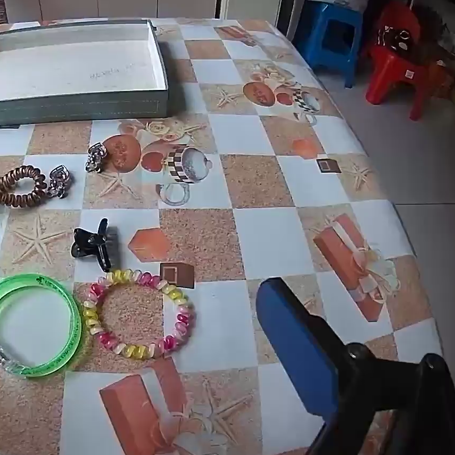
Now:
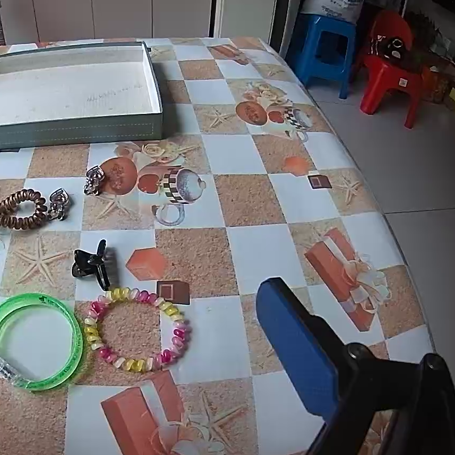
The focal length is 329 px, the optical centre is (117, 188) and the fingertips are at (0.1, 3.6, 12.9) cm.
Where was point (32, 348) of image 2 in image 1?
[28, 332]
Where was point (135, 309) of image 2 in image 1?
[137, 293]
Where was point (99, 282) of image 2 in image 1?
[100, 263]
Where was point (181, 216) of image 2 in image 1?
[186, 196]
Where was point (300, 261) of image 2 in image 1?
[308, 246]
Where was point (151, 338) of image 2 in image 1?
[153, 323]
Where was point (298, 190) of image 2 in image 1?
[306, 173]
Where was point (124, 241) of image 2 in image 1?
[126, 221]
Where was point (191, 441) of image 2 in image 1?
[193, 434]
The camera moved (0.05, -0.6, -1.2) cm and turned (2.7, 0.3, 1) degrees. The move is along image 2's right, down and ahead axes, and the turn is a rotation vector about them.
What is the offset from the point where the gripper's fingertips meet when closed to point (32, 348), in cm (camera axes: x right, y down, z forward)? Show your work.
Match in image 1: (28, 332)
Lens distortion: too large to triangulate
Depth by eye ≈ 21.2 cm
Right of the camera ≈ -6.1 cm
Down from the camera ≈ 11.6 cm
From the fingertips = (right, down, depth) − fingertips = (-6.1, 11.6, 21.2) − (0.1, 3.6, 12.9) = (-6.2, 8.0, 8.3) cm
Is that point where the fingertips would close? no
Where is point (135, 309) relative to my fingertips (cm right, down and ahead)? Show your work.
Match in image 1: (137, 293)
Lens distortion: small
Corrected for the turn = (137, 293) rotated by (-2.7, -0.3, -1) degrees = (138, 310)
Disparity in x = 138 − 135 = 3 px, too small to triangulate
Depth by eye ≈ 23.2 cm
Right of the camera ≈ 1.4 cm
Down from the camera ≈ 9.0 cm
From the fingertips = (right, down, depth) − fingertips = (1.4, 9.0, 23.2) − (0.1, 3.6, 12.9) = (1.3, 5.4, 10.3) cm
Is that point where the fingertips would close? no
